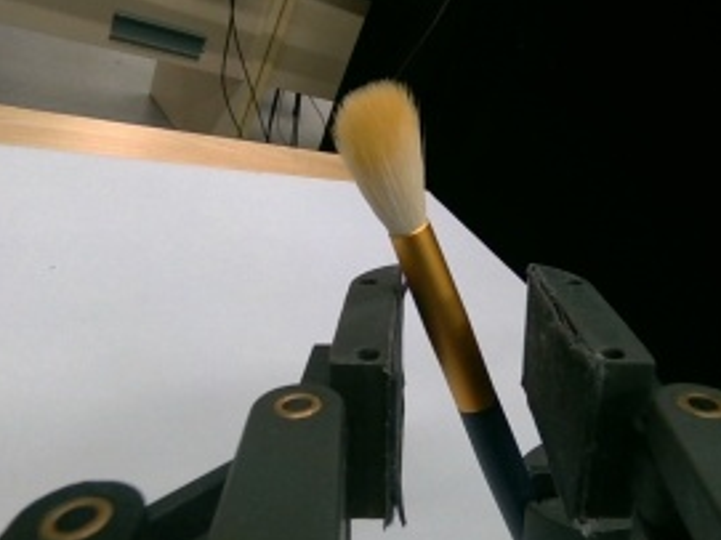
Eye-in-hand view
Give the depth of the surface at (251, 456) relative to the camera. Answer: Its depth is about 6.2 centimeters.
Quick one: depth of the surface at (291, 405)? Answer: Around 7.1 centimeters.
So how far away from us is the surface at (445, 179) in this picture? Answer: Depth: 151.5 centimeters.
